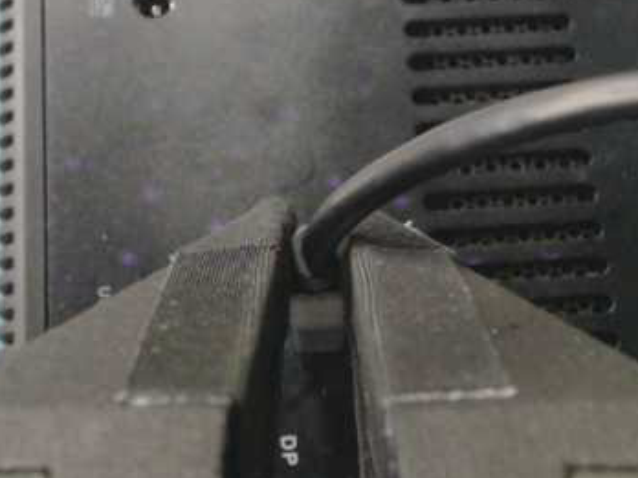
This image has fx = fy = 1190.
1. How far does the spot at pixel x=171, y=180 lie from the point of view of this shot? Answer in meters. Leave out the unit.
0.193
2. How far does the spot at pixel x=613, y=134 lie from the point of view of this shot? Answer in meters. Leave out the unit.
0.197
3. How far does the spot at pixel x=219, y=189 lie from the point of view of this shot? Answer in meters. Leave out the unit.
0.193
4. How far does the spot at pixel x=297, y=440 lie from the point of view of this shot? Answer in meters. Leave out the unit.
0.184
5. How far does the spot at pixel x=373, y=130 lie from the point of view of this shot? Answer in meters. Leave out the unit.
0.196
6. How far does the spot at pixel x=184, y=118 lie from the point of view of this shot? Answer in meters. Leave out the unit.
0.195
